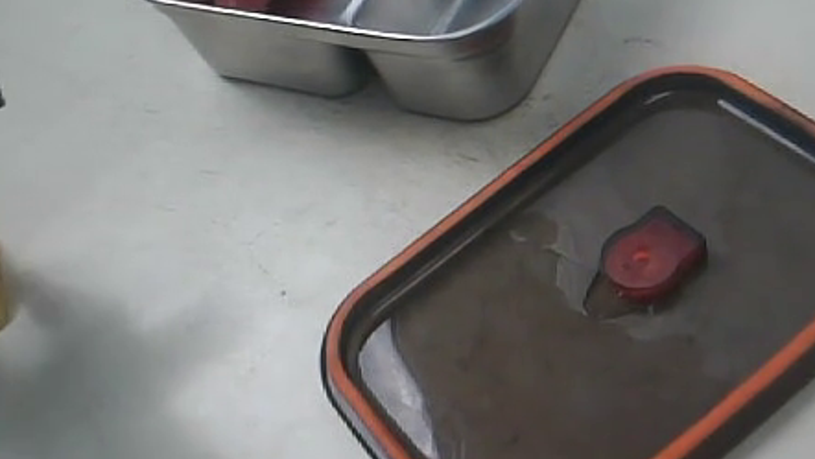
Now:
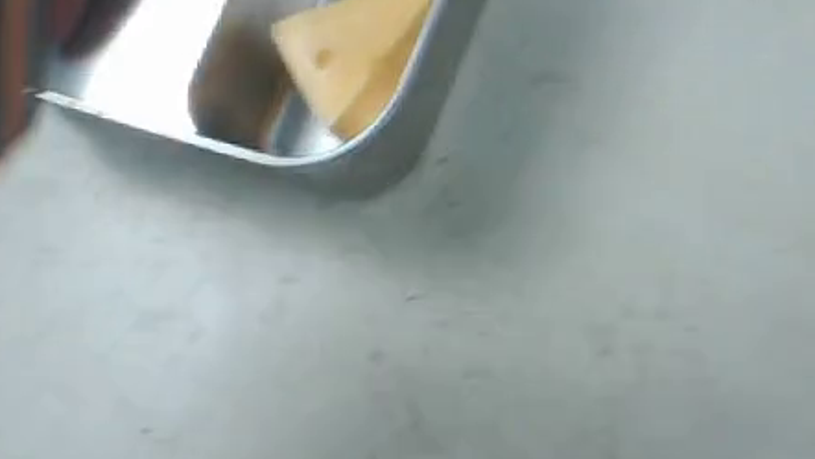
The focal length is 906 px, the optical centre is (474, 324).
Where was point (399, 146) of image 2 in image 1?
[517, 60]
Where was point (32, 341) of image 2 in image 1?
[190, 234]
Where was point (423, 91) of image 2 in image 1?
[540, 15]
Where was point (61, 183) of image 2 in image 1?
[232, 128]
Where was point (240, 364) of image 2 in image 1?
[366, 242]
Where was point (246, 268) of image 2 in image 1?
[378, 176]
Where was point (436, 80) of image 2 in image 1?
[549, 19]
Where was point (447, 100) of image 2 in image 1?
[552, 59]
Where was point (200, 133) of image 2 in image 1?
[360, 54]
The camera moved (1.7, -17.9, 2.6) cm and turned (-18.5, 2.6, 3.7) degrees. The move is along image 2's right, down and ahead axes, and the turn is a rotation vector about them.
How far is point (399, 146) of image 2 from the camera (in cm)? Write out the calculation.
Match in image 1: (517, 60)
Lens distortion: small
Corrected for the turn = (517, 60) rotated by (18.5, -2.6, -3.7) degrees = (449, -305)
Parallax in y = -305 - 146 = -451 px
Pixels from centre = -305 - 324 = -629 px
Depth = (focal length * move down - pixels from centre * move ahead) / parallax = (906 * (-17.9) - (-629) * 2.6) / (-451) = (-16217.4 - (-1635.4)) / (-451) = -14582 / (-451) = 32.3 cm
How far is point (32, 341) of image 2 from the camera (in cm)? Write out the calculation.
Match in image 1: (190, 234)
Lens distortion: small
Corrected for the turn = (190, 234) rotated by (18.5, -2.6, -3.7) degrees = (101, -64)
Parallax in y = -64 - 341 = -405 px
Pixels from centre = -64 - 324 = -388 px
Depth = (focal length * move down - pixels from centre * move ahead) / parallax = (906 * (-17.9) - (-388) * 2.6) / (-405) = (-16217.4 - (-1008.8)) / (-405) = -15208.6 / (-405) = 37.6 cm
